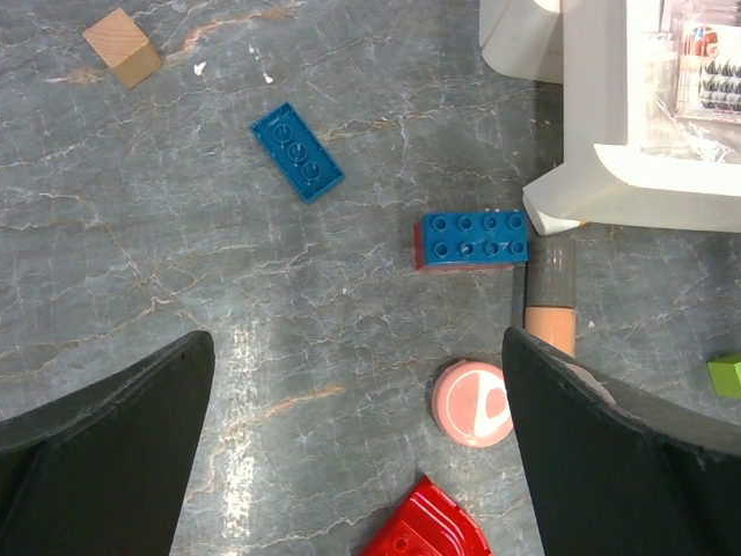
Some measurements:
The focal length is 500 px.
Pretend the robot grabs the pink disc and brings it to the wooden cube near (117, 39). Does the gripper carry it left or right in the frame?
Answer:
Left
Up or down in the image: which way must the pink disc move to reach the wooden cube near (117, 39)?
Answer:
Up
